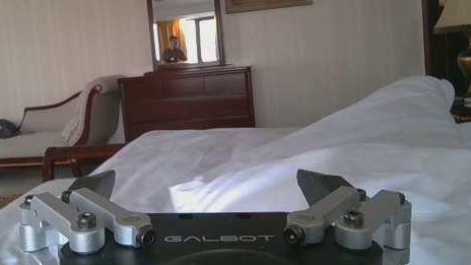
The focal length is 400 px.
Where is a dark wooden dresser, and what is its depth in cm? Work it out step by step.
Position in the image: (174, 98)
Endpoints: (122, 108), (250, 92)
Size in the image = √((250 - 122)² + (108 - 92)²) = 129 px
True size ≈ 113.3 cm
Depth = focal length · true size / size in the image = 400 · 113.3 / 129 = 351.3 cm
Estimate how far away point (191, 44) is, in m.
3.85
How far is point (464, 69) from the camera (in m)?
2.34
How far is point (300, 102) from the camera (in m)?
3.76
